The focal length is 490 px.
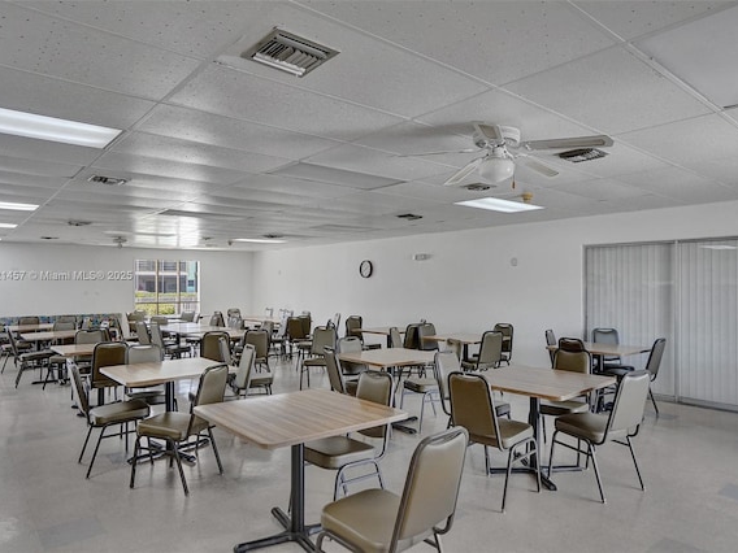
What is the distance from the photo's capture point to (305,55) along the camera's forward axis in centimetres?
231

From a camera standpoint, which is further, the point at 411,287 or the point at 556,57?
the point at 411,287

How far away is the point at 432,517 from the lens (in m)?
2.02

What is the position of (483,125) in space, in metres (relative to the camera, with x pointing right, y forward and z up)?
(0.70, 2.95, 0.92)

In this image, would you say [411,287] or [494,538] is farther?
[411,287]

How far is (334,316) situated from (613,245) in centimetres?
711

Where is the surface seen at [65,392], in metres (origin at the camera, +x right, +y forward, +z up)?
(-4.33, 7.13, -1.66)

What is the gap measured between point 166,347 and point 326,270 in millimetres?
4895

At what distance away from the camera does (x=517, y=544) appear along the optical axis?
2.85m

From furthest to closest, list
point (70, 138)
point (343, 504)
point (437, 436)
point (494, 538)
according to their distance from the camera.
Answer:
point (70, 138)
point (494, 538)
point (343, 504)
point (437, 436)

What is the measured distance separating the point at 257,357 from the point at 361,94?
4.97 meters

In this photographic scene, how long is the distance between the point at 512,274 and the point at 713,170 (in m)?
4.16

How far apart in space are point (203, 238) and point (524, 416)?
8.11 metres

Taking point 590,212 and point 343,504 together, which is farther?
point 590,212

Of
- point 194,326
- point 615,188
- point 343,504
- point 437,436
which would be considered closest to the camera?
point 437,436

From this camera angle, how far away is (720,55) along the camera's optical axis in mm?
2242

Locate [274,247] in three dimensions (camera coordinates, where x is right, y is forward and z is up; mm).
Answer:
(-2667, 14006, 830)

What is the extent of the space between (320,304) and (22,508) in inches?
385

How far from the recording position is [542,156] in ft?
13.1

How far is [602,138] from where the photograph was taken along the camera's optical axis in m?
2.77

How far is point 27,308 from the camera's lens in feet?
39.9

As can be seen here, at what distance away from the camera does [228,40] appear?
220 cm

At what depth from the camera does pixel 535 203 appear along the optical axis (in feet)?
20.7
